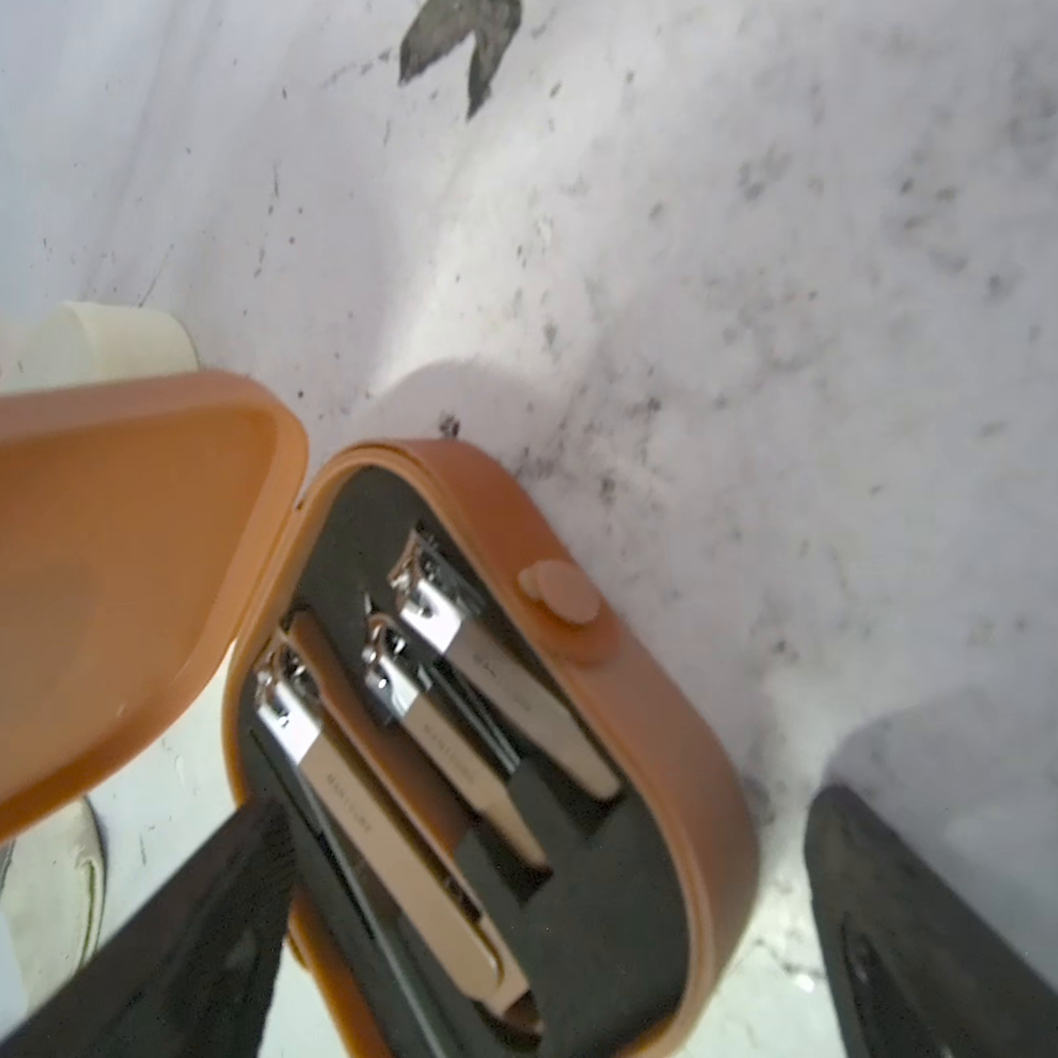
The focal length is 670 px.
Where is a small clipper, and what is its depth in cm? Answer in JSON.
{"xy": [436, 603], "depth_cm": 11.1}
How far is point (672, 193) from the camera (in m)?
0.107
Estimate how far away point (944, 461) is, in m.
0.087
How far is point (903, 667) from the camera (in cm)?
9.1
